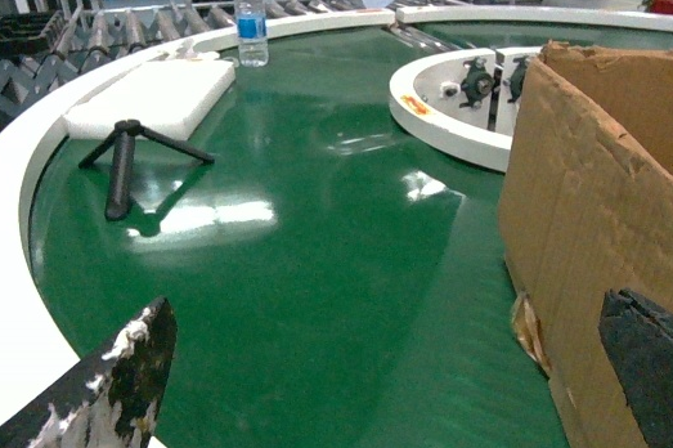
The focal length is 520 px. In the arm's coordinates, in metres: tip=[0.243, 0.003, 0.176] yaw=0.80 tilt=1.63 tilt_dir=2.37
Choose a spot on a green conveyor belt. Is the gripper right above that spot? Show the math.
Green conveyor belt: pixel (309, 263)
Spot straight below the gripper: below the image
Offset right in the image: about -0.045 m
Offset up in the image: about 0.342 m
Image right, in the arm's axes = (cos(yaw), sin(yaw)) = (cos(0.80), sin(0.80)) = (0.697, 0.717)
Image up, in the arm's axes = (-sin(yaw), cos(yaw)) = (-0.717, 0.697)
Move = offset right * image right + offset up * image up = -0.045 * (0.697, 0.717) + 0.342 * (-0.717, 0.697) = (-0.277, 0.206) m
New position = tip + move = (0.243, 0.003) + (-0.277, 0.206) = (-0.034, 0.209) m
Distance to move = sqrt((-0.277)^2 + 0.206^2) = 0.345 m
Lined up (within 0.02 m)? 0.345 >= 0.02, so no
